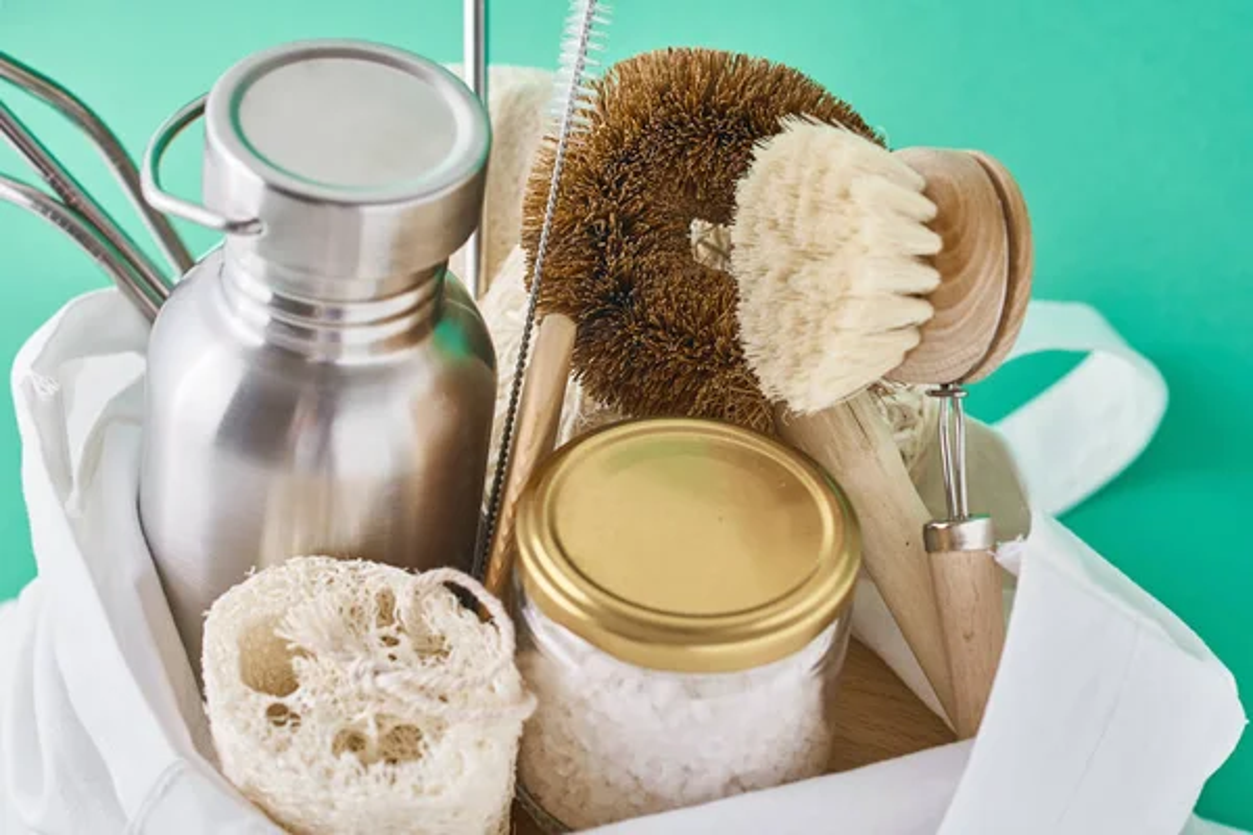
Is the brown bristle brush at <692, 301> located more distant from the camera compared to the bottle cap?
=> Yes.
what is distance between the bottle cap at <345, 161> and the stainless steel water bottle at <320, 326>
=> 1.3 inches.
Depth of the bottle body from the viewer?
=> 17.8 inches.
Please give distance of the white bristle brush at <867, 330> from the bottle body at <308, 431>.
=> 4.7 inches.
